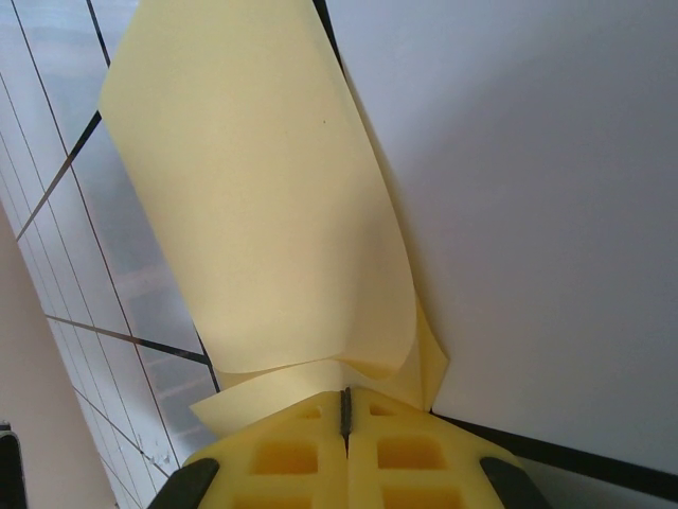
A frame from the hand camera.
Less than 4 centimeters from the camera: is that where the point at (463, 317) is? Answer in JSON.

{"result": false}

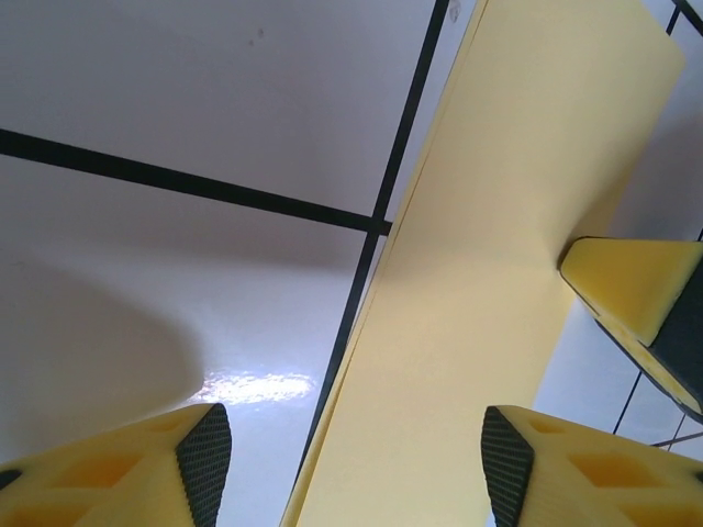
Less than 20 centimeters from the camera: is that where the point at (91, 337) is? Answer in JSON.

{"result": true}

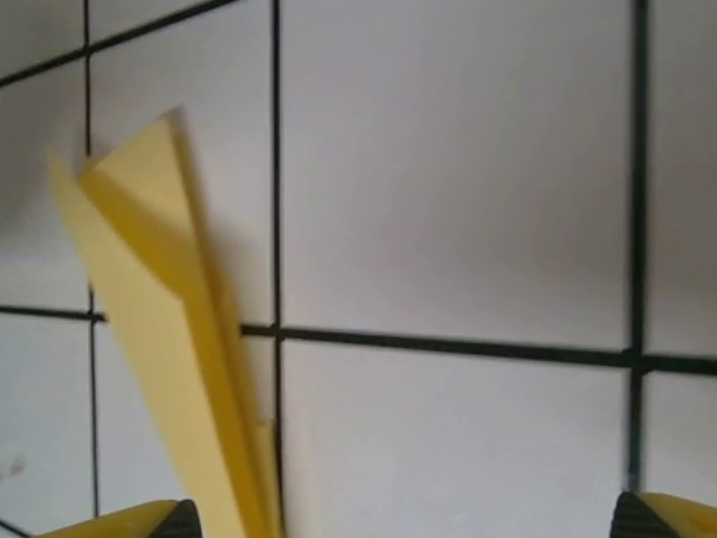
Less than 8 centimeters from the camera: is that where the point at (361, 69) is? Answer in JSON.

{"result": false}

